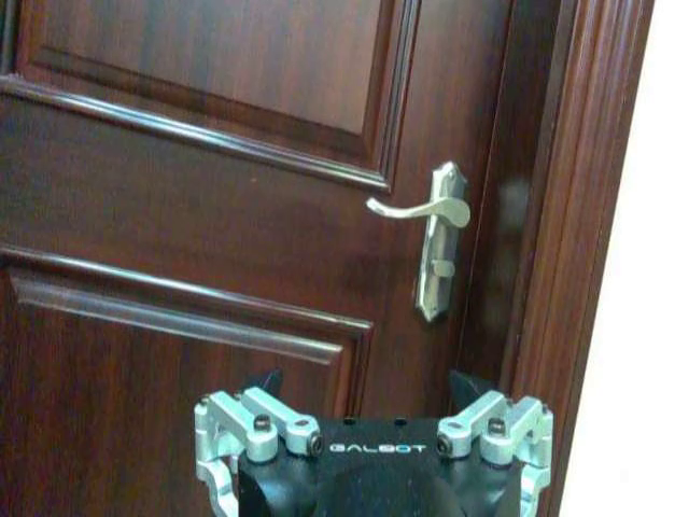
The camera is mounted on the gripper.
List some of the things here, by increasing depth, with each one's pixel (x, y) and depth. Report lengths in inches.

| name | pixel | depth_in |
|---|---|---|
| silver door handle | [447, 212] | 15.1 |
| brown wooden door | [184, 185] | 15.5 |

